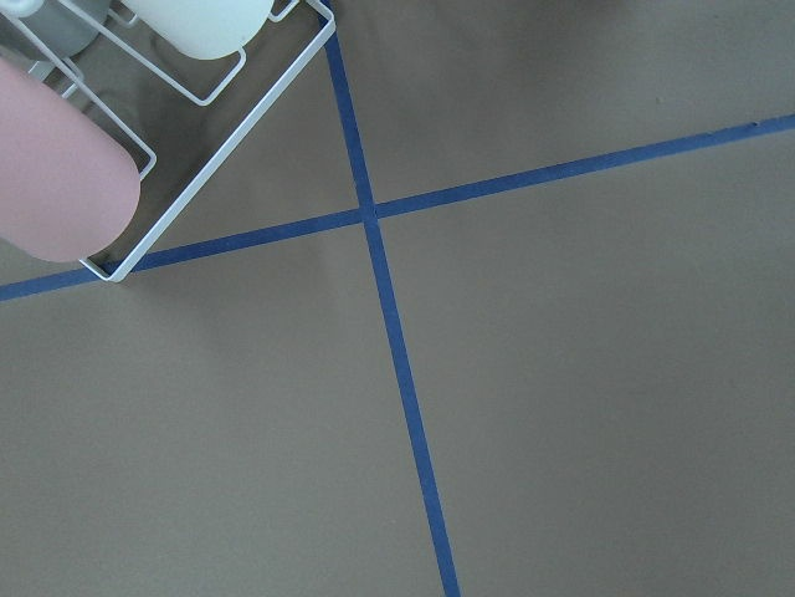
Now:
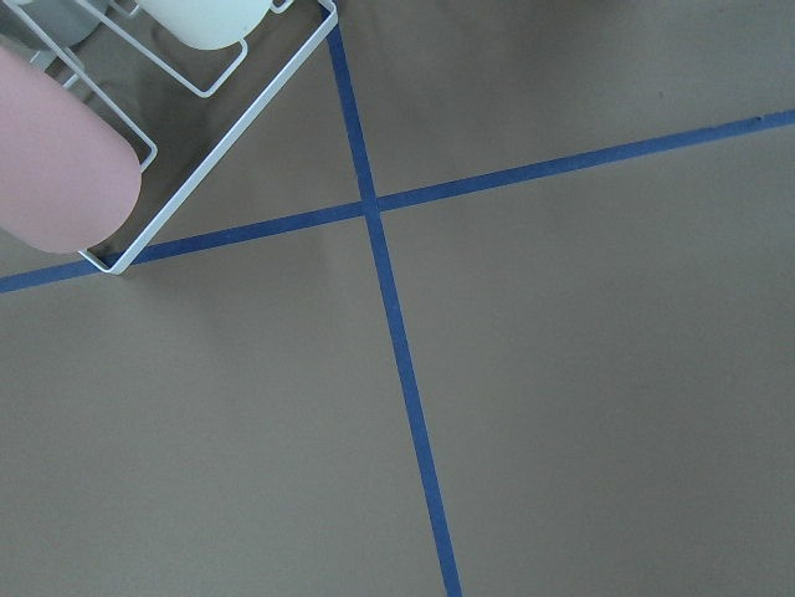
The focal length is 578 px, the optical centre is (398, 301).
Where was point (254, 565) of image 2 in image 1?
[253, 571]
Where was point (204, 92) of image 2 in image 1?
[202, 101]
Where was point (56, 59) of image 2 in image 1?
[55, 69]
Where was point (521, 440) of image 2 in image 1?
[519, 446]
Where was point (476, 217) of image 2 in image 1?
[473, 223]
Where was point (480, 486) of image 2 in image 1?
[478, 492]
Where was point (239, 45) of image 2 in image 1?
[237, 54]
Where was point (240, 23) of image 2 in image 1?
[238, 32]
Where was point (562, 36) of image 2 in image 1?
[558, 43]
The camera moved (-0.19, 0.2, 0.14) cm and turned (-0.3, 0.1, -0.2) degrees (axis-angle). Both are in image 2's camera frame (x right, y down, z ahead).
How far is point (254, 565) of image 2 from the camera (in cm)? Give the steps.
Same point in image 1: (253, 571)
Lens distortion: small
Without the rotation = (253, 571) rotated by (0.3, -0.1, 0.2) degrees = (251, 567)
Parallax in x = 251 - 254 = -3 px, too small to triangulate
Depth by eye ~ 36.9 cm
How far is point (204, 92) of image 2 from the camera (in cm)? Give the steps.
Same point in image 1: (202, 101)
Lens distortion: small
Without the rotation = (202, 101) rotated by (0.3, -0.1, 0.2) degrees = (201, 97)
Parallax in y = 97 - 92 = 5 px, too small to triangulate
Depth by eye ~ 37.5 cm
